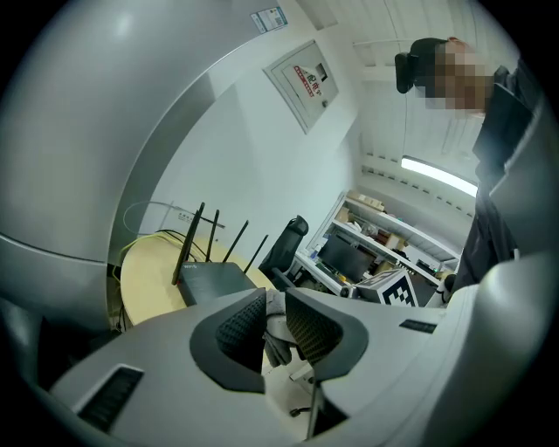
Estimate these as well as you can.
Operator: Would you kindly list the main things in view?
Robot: Router, round table, office chair, shelves, ceiling light, person, gripper jaws.
Operator: The spot at pixel <320, 306> vs the spot at pixel <331, 106>: is the first one farther from the camera?
Robot: no
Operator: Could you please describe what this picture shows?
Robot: It is a wide-angle view from a gripper in an office or lab, with a black router on a round table, an office chair, shelves at the back and a person standing on the right.
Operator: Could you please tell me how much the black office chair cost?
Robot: Sorry, the photo can't show that.
Operator: What's the depth to the spot at pixel <238, 319>?
Robot: 68 mm
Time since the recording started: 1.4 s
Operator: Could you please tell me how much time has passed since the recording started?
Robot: 1.4 seconds have passed since the recording started.
Operator: Length of the straight line joining the router at <215, 280> and the spot at pixel <331, 106>?
Robot: 1379 mm
